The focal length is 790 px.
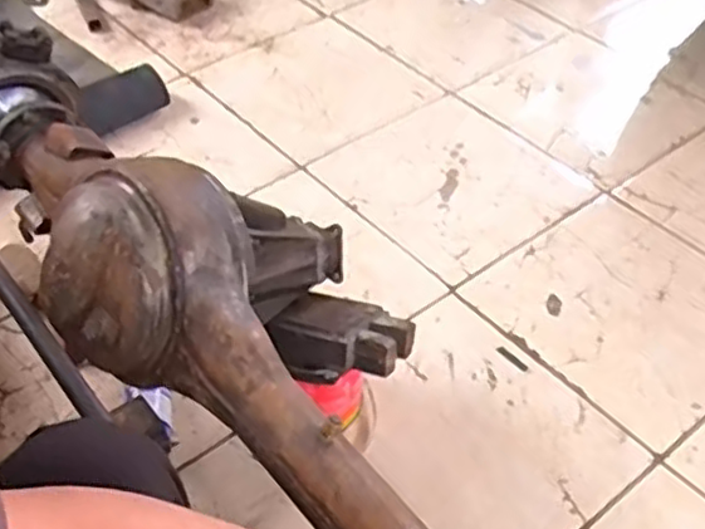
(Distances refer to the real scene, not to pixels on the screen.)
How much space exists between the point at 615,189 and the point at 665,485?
57.2cm

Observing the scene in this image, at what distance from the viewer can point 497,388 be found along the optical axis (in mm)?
1143

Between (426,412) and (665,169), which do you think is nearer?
(426,412)

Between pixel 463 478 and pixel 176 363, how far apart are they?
1.481ft

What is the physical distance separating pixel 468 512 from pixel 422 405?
168mm

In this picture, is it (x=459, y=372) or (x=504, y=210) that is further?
(x=504, y=210)

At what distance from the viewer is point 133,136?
142.7 cm

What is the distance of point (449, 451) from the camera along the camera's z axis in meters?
1.072

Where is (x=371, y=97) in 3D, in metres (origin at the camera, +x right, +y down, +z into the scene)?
(0.034, -0.318, 1.542)

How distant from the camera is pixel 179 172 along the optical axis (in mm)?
833

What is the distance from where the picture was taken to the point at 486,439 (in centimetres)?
109.1

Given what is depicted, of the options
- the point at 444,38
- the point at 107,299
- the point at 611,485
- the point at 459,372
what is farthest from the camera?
the point at 444,38

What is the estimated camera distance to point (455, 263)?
129.1 centimetres

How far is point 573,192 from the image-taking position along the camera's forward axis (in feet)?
4.649

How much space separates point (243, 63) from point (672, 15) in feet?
3.049

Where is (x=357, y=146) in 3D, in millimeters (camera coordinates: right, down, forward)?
(8, -216, 1475)

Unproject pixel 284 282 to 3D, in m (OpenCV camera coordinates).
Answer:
(-0.080, 0.021, 0.927)

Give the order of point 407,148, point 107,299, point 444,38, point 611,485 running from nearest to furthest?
point 107,299 < point 611,485 < point 407,148 < point 444,38

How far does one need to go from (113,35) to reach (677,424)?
123.1cm

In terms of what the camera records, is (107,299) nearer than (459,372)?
Yes

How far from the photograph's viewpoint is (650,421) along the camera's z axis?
1.116m

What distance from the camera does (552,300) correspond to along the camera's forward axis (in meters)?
1.245

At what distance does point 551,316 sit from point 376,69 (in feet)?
2.082
